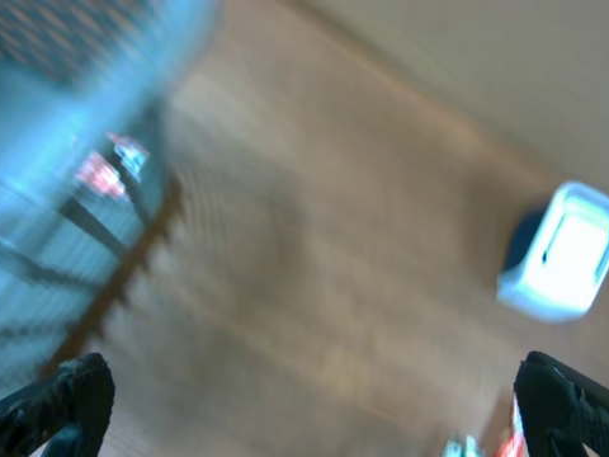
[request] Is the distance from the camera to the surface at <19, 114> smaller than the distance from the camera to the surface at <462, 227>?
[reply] yes
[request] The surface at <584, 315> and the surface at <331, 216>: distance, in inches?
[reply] ~13.6 inches
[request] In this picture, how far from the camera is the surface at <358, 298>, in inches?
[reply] ~17.9 inches
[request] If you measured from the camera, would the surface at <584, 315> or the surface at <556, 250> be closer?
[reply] the surface at <556, 250>
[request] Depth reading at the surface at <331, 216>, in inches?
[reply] ~18.6 inches
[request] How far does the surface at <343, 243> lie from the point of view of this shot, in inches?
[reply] ~18.4 inches
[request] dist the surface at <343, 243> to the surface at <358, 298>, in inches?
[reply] ~2.5 inches
